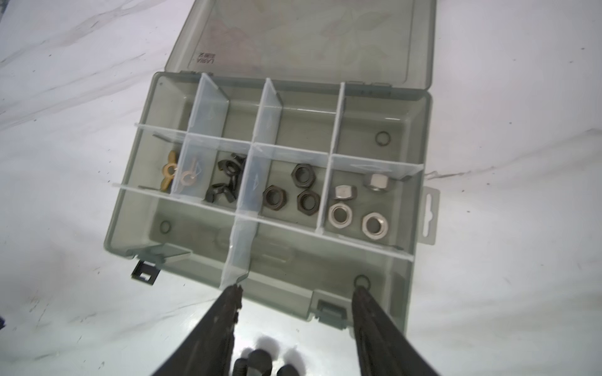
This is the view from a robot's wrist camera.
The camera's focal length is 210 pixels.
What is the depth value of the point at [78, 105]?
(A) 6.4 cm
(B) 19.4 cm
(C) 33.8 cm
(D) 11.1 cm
C
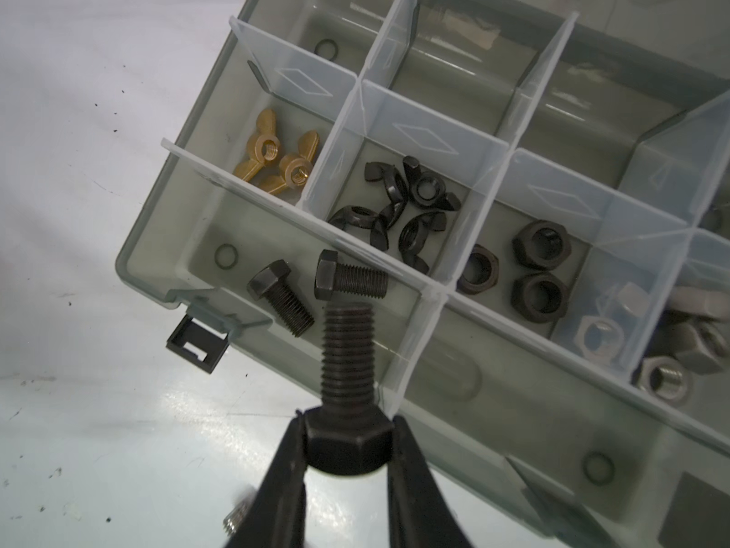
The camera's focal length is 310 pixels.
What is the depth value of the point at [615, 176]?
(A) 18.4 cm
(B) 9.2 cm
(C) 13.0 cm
A
